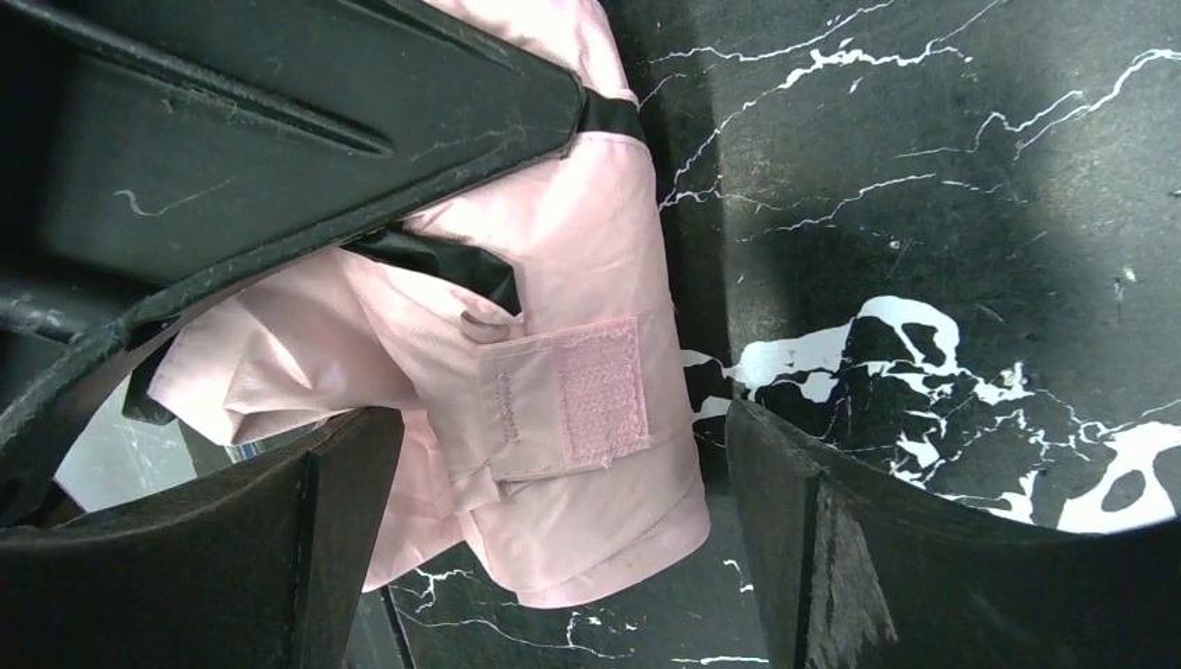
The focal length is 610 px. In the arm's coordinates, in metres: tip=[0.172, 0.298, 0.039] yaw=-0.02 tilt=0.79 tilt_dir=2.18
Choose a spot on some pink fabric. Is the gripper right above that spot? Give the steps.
Pink fabric: at (552, 474)
Where the gripper would land: (559, 412)
Gap right in the picture ≈ 0.011 m
Gap up in the picture ≈ -0.005 m
Picture right, in the arm's axes = (cos(yaw), sin(yaw)) = (cos(-0.02), sin(-0.02)) = (1.000, -0.020)
Picture up, in the arm's axes = (-sin(yaw), cos(yaw)) = (0.020, 1.000)
Move = gap right × picture right + gap up × picture up = 0.011 × (1.000, -0.020) + (-0.005) × (0.020, 1.000) = (0.011, -0.005) m
New position = tip + move = (0.172, 0.298) + (0.011, -0.005) = (0.183, 0.293) m
Distance to move = √(0.011² + (-0.005)²) = 0.012 m
Lined up (within 0.02 m)? 0.012 < 0.02, so yes
